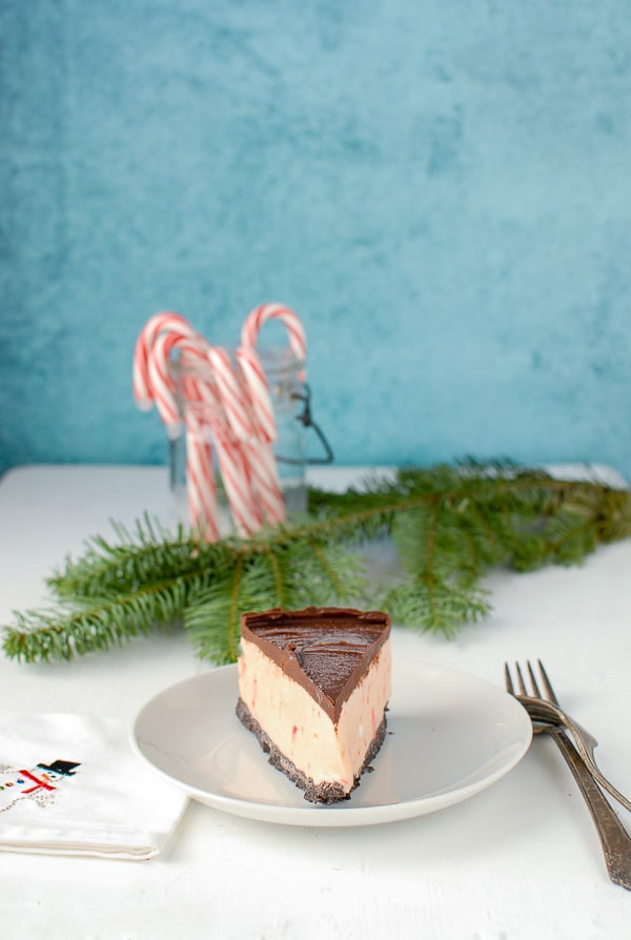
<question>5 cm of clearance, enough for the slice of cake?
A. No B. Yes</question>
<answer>A.</answer>
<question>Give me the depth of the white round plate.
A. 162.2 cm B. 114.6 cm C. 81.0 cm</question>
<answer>C.</answer>
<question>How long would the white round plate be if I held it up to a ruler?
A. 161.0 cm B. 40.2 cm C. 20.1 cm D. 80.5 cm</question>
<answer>C.</answer>
